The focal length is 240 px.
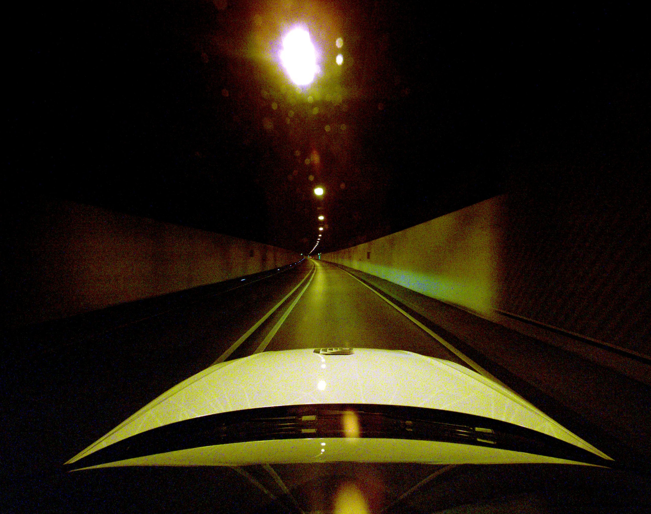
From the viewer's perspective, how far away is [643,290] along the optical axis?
8.45ft

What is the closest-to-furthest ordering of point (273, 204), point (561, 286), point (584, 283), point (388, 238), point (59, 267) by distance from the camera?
point (584, 283) < point (561, 286) < point (59, 267) < point (388, 238) < point (273, 204)

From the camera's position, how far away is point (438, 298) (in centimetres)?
750

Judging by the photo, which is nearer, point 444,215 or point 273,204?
point 444,215

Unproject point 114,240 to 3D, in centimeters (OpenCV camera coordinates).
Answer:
(-614, -43, 692)

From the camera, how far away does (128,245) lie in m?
7.44

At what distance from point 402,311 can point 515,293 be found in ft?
9.06

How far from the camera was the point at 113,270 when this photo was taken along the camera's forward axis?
6.93 metres

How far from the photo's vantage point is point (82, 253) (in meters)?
6.05

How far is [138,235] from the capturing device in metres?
7.85

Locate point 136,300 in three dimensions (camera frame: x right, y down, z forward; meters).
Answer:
(-5.80, 1.34, 7.32)

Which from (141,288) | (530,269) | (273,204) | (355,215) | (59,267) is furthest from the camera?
(355,215)

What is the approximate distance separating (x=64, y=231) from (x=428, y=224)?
1000 centimetres

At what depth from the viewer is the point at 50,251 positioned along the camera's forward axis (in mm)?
5351

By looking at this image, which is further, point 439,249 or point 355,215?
point 355,215

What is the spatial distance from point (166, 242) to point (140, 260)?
146 cm

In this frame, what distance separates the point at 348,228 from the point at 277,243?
942 centimetres

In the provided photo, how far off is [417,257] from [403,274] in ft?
5.62

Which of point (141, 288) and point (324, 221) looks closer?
point (141, 288)

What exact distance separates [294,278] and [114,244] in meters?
10.9

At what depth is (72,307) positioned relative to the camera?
5.84 meters

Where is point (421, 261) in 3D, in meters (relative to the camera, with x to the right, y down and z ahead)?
(3.38, 0.22, 9.02)

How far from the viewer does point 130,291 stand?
7.58m
